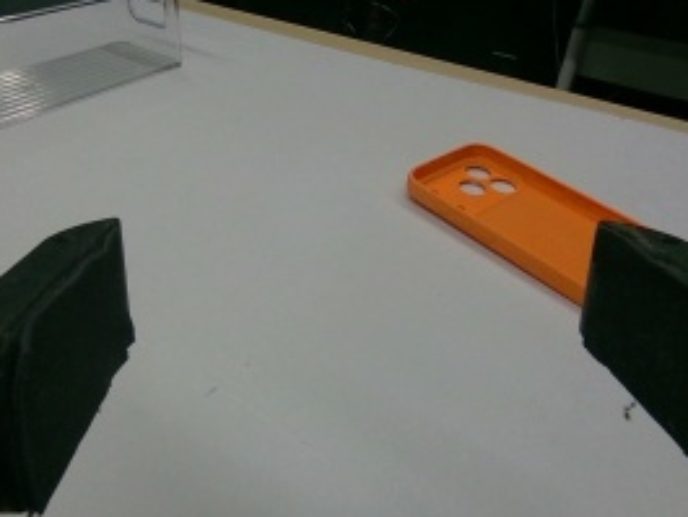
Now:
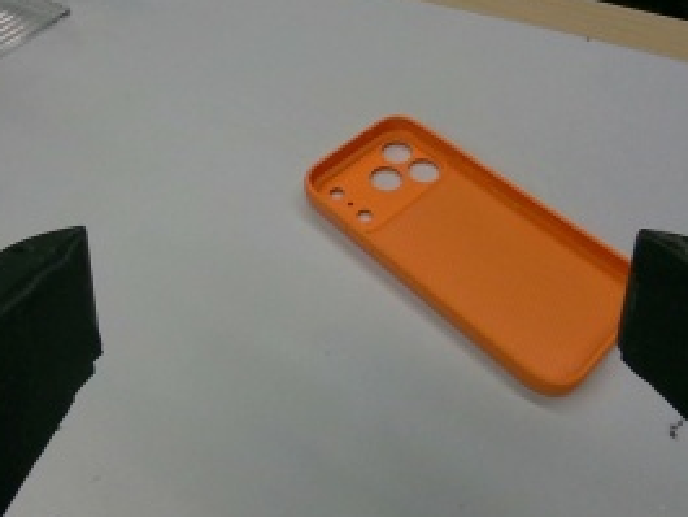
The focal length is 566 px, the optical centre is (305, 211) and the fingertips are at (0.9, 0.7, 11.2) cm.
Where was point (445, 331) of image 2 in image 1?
[538, 288]
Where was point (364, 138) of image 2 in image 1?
[455, 156]
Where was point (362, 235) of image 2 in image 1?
[465, 216]
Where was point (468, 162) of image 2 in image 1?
[543, 178]
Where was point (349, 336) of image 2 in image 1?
[456, 285]
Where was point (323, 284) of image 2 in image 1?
[429, 250]
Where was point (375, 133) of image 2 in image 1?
[462, 155]
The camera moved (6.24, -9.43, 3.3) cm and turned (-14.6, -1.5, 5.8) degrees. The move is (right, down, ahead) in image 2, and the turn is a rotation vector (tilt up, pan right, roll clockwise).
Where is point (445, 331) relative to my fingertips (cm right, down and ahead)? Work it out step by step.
Same point in image 1: (538, 288)
Lens distortion: small
With the camera's turn undone = (538, 288) rotated by (14.6, 1.5, -5.8) degrees = (556, 118)
Disparity in y = 118 - 331 = -213 px
Pixels from centre = 118 - 211 = -93 px
Depth = (focal length · move down - pixels from centre · move ahead) / disparity = (566 · (-9.43) - (-93) · 3.3) / (-213) = (-5337.38 - (-306.9)) / (-213) = -5030.48 / (-213) = 23.6 cm
Right of the camera = (x - centre x) · depth / focal length = (445 - 305) · 23.6 / 566 = 5.8 cm
Down from the camera = (y - centre y) · depth / focal length = (331 - 211) · 23.6 / 566 = 5.0 cm
From the fingertips = (right, down, depth) - fingertips = (5.8, 5.0, 23.6) - (0.9, 0.7, 11.2) = (4.9, 4.3, 12.4) cm
Would closing now pinch that exact spot? no
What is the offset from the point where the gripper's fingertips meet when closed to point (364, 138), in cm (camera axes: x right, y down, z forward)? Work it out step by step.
Same point in image 1: (455, 156)
Lens distortion: small
With the camera's turn undone = (455, 156) rotated by (14.6, 1.5, -5.8) degrees = (467, -15)
Disparity in y = -15 - 138 = -153 px
Pixels from centre = -15 - 211 = -226 px
Depth = (focal length · move down - pixels from centre · move ahead) / disparity = (566 · (-9.43) - (-226) · 3.3) / (-153) = (-5337.38 - (-745.8)) / (-153) = -4591.58 / (-153) = 30.0 cm
Right of the camera = (x - centre x) · depth / focal length = (364 - 305) · 30.0 / 566 = 3.1 cm
Down from the camera = (y - centre y) · depth / focal length = (138 - 211) · 30.0 / 566 = -3.9 cm
From the fingertips = (right, down, depth) - fingertips = (3.1, -3.9, 30.0) - (0.9, 0.7, 11.2) = (2.2, -4.6, 18.8) cm
Would closing now pinch that exact spot? no
